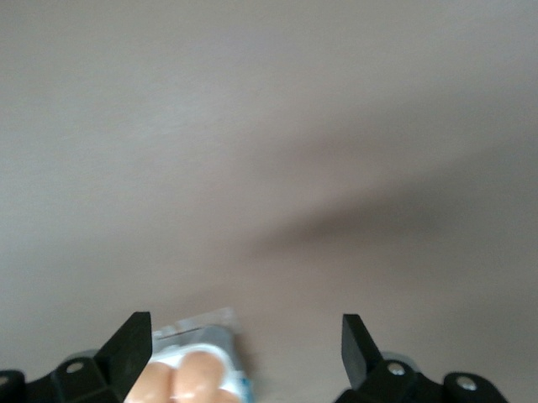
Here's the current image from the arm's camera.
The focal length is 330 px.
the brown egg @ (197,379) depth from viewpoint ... 10.7 inches
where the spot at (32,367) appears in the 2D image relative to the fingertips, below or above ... below
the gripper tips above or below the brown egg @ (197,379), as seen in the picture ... above
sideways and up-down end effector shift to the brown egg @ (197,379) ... left by 2.0 inches / down by 4.0 inches
